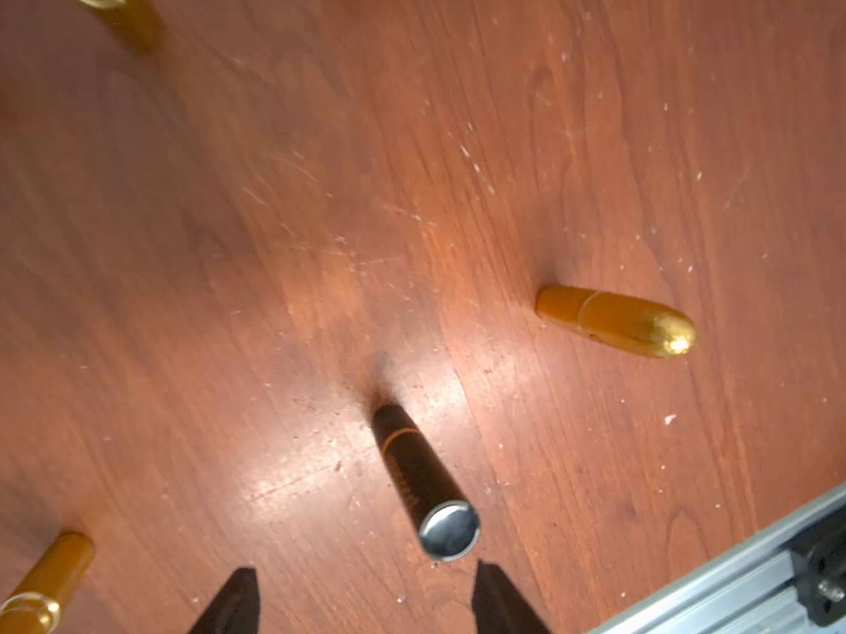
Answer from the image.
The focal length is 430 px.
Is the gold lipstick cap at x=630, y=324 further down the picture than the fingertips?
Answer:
No.
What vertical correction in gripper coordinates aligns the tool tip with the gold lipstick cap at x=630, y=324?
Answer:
1in up.
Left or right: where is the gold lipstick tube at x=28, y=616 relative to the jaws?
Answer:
Left.
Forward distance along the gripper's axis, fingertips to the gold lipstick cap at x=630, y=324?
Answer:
3in.
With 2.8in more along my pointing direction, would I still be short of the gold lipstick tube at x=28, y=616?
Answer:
No.
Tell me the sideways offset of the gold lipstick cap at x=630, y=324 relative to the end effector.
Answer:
4in right.
